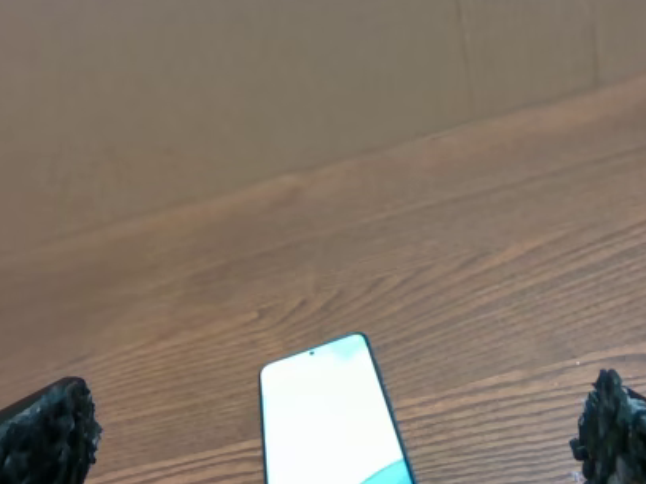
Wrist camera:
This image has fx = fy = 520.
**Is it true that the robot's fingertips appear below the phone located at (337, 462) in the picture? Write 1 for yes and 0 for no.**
0

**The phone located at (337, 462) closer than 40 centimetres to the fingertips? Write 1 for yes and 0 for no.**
1

